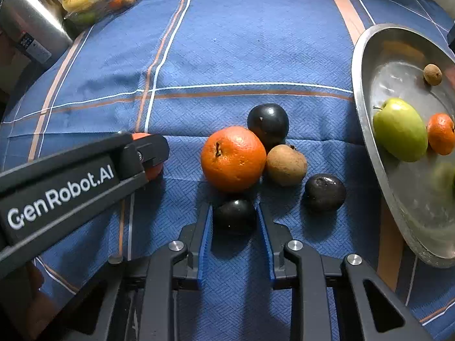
<question>If the photo were rotated a quarter turn clockwise, would the green apple at 399,129 end up nearer the bottom or top?</question>
<answer>bottom</answer>
<question>To make the brown fruit at 285,164's bounding box enclose the green apple at 399,129 as well, do you extend it on the left or right side?</question>
<answer>right</answer>
